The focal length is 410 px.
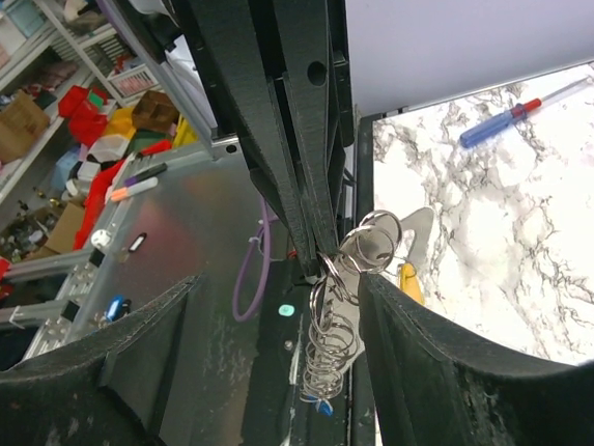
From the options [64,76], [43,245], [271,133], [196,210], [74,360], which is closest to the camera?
[74,360]

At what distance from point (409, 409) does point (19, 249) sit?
8.391ft

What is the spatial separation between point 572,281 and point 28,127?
2.430 meters

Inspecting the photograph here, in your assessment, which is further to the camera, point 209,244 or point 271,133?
point 209,244

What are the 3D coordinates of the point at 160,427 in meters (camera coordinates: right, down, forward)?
(-0.032, 0.048, 0.094)

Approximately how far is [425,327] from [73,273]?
2.812 ft

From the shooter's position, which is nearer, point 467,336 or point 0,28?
point 467,336

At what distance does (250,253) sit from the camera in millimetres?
633

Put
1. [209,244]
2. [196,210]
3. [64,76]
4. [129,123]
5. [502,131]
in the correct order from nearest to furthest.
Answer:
[502,131]
[209,244]
[196,210]
[129,123]
[64,76]

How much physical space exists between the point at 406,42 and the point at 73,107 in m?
2.164

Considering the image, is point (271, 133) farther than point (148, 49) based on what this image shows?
No

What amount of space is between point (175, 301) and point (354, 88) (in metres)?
0.707

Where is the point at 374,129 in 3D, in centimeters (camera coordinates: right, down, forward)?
(13.6, -16.4, 71.4)

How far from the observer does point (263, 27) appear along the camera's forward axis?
0.166m

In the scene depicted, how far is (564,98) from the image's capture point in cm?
57.9

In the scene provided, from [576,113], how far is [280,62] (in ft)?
1.823

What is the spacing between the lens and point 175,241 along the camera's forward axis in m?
0.743

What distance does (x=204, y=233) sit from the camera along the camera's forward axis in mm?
721

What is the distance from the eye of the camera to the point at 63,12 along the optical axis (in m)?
2.185

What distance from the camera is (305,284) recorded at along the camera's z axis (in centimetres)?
55.5

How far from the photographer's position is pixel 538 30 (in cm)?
63.2

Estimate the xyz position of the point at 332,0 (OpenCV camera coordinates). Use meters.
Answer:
(0.015, -0.097, 0.178)

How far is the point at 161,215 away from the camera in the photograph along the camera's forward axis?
81.8cm
